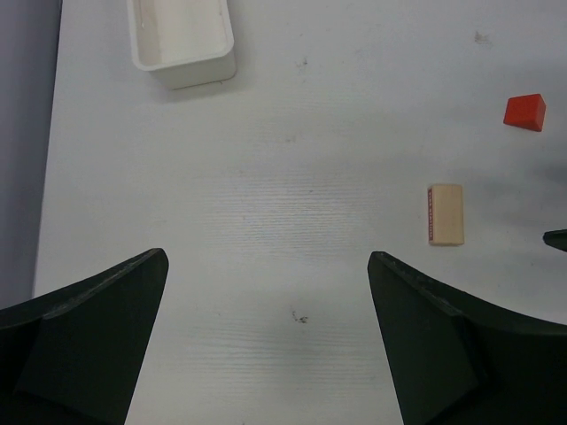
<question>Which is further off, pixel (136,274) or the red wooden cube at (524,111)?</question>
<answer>That's the red wooden cube at (524,111).</answer>
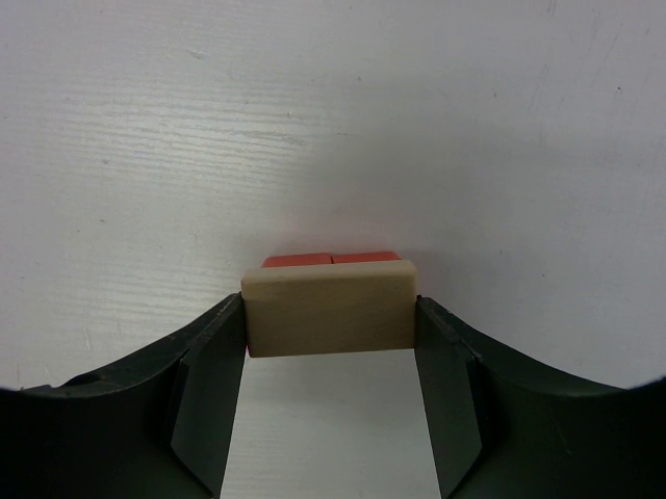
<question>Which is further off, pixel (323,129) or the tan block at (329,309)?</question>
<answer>That's pixel (323,129).</answer>
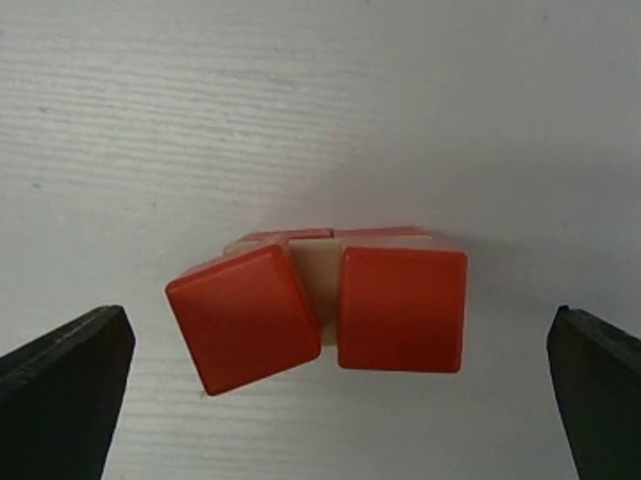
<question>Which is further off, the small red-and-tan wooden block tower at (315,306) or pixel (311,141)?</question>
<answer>That's pixel (311,141).</answer>
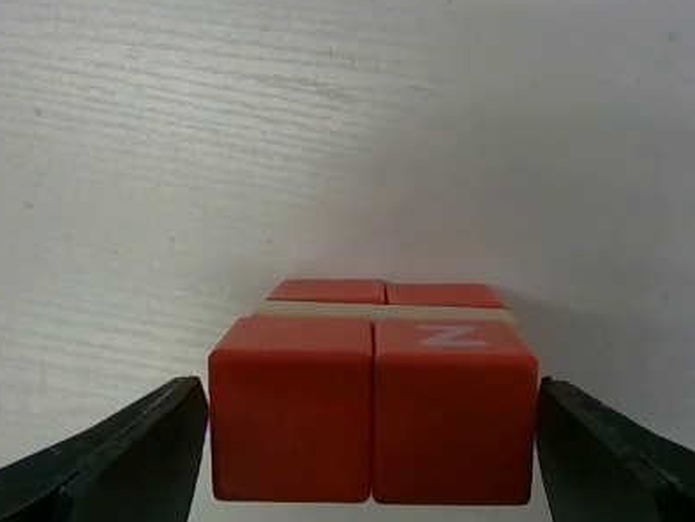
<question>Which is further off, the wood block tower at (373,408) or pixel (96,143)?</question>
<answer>That's pixel (96,143).</answer>
